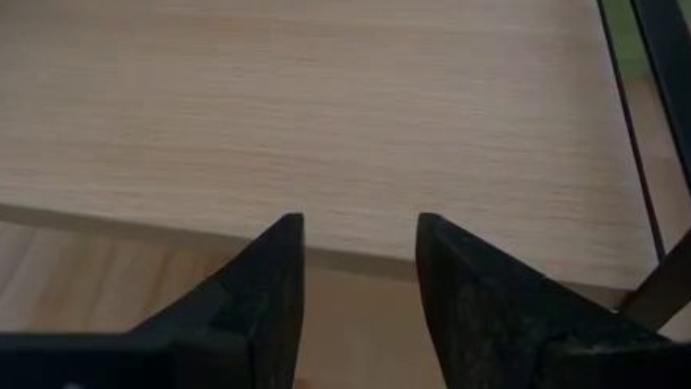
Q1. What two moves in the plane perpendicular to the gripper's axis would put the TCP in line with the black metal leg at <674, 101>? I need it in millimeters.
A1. Right: 63 mm and up: 30 mm.

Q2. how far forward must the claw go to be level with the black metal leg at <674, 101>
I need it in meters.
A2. 0.006 m.

